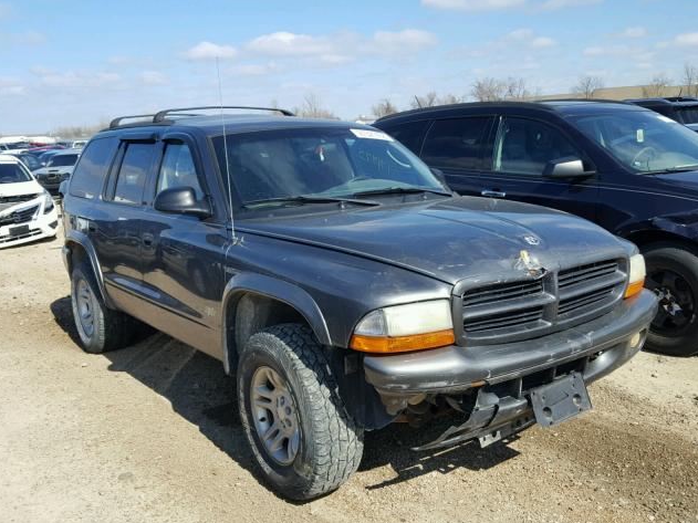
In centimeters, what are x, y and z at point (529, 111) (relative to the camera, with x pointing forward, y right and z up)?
(598, 162, 135)

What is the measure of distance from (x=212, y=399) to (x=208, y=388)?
0.22m

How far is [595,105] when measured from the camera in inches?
242

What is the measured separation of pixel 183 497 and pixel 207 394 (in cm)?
142

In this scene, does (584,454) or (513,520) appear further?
(584,454)

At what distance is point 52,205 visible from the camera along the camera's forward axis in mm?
13137

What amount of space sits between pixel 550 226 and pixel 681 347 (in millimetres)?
2180

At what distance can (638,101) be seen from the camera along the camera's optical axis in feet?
38.2

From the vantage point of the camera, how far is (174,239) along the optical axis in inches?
164

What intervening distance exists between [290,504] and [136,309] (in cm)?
219

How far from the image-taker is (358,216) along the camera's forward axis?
3.69 m

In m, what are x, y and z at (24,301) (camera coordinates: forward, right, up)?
(7.91, -3.86, -0.47)

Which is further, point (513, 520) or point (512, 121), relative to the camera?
point (512, 121)

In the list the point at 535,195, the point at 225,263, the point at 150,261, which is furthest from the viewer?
the point at 535,195

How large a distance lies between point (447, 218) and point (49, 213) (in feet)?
36.8

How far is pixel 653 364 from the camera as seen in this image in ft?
16.3

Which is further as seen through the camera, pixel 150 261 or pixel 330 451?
pixel 150 261

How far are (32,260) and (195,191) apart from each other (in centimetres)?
810

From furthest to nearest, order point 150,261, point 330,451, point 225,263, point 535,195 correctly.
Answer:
point 535,195 > point 150,261 > point 225,263 > point 330,451

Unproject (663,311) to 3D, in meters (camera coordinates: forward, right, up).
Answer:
(5.06, 2.39, -0.38)

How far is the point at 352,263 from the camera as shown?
3025 millimetres

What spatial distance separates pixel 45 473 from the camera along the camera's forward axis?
148 inches

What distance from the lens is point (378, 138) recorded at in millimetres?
4804
